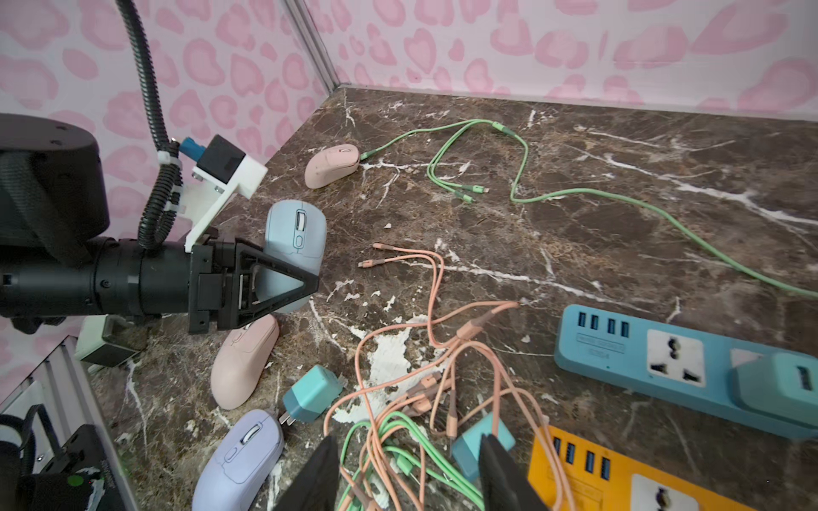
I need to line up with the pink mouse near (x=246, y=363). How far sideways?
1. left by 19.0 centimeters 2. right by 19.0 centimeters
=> 1
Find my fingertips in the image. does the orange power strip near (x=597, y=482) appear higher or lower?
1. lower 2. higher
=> 1
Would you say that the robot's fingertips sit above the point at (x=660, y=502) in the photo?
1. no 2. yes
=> 2
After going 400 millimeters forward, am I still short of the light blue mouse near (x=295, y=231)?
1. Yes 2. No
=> 2
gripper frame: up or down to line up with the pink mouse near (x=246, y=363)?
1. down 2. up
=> 1
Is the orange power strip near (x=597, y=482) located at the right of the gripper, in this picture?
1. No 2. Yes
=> 2
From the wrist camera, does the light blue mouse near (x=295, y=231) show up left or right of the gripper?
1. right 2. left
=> 2
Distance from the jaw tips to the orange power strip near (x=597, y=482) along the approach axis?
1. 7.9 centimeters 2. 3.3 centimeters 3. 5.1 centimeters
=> 3
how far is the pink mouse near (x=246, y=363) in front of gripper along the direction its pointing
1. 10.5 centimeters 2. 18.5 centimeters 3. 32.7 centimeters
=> 2
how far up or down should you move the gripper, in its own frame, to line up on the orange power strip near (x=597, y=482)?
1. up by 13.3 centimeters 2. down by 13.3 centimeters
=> 2
